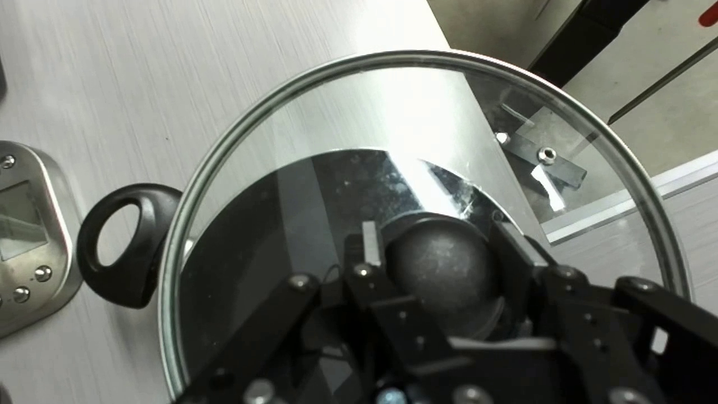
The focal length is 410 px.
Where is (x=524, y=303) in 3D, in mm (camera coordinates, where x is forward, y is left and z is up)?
(137, -55, -34)

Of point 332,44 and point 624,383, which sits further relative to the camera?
point 332,44

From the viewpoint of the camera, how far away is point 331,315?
0.11m

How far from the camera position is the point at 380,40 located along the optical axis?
0.41 meters

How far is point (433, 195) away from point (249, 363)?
15.2 cm

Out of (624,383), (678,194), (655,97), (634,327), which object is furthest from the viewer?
(655,97)

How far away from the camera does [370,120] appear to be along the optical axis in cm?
23.3

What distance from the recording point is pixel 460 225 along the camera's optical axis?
0.554 feet

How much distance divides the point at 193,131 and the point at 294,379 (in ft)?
1.14

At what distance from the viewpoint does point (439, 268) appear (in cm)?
15.6

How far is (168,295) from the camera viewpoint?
0.654ft

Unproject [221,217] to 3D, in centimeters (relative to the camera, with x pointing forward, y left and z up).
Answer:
(21.9, 7.3, -0.8)

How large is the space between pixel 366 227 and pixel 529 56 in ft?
4.73

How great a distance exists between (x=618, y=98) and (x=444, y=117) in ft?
4.65

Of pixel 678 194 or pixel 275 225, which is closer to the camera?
pixel 275 225

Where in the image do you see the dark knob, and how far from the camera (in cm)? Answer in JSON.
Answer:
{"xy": [442, 264], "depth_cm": 15.7}

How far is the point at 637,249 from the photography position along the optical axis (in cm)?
21.0

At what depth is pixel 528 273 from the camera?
133 mm
